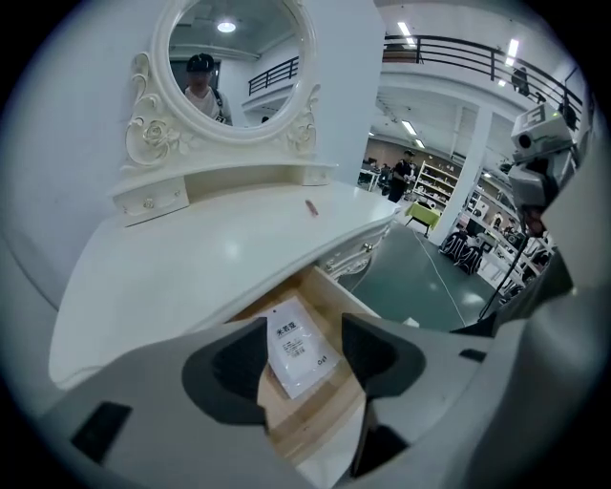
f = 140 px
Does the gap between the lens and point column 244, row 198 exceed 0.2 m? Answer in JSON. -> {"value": true}
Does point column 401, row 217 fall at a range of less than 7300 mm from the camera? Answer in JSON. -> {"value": true}
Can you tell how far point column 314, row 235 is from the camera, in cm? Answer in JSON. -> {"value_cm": 25.7}
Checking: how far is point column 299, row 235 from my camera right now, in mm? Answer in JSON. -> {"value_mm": 251}
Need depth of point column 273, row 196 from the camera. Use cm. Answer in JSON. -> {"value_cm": 39.7}
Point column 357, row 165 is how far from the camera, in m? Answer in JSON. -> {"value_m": 0.931}
